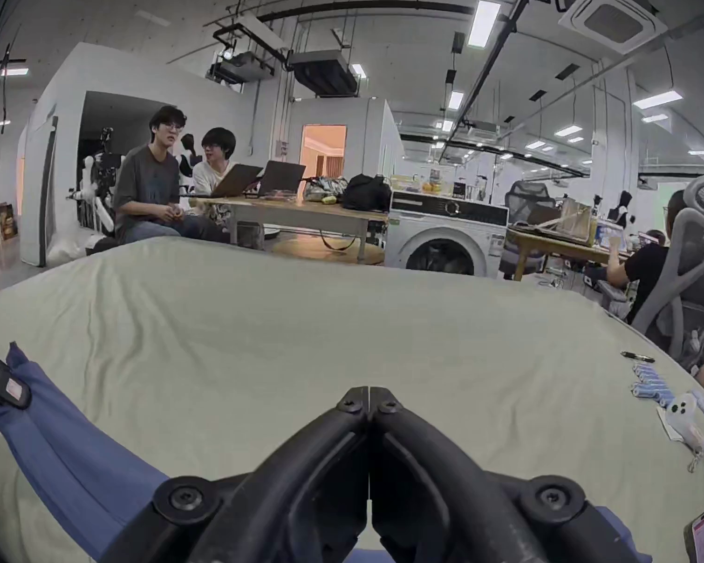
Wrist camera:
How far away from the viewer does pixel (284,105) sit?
531.4 cm.
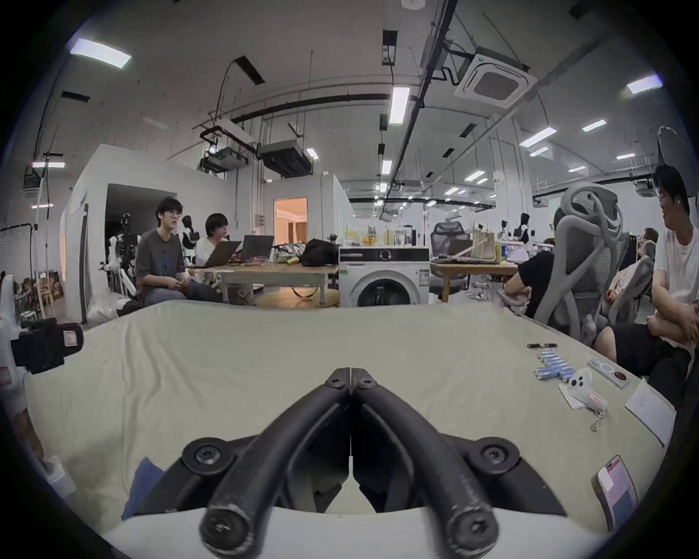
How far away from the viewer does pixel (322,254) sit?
124.2 cm.
